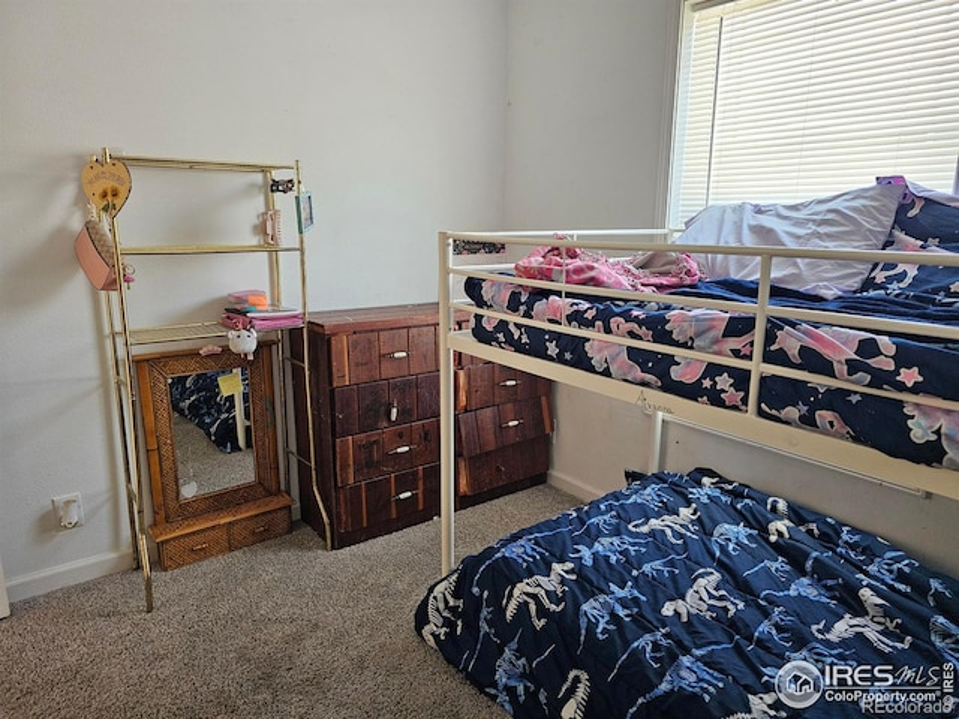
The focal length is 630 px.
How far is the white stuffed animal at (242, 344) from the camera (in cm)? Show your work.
Edges: (247, 328), (248, 359)
Physical span ≈ 11.3 cm
Span in pixels = √((248 - 247)² + (359 - 328)²) = 31 px
Depth = focal length · physical span / span in pixels = 630 · 11.3 / 31 = 229.6 cm
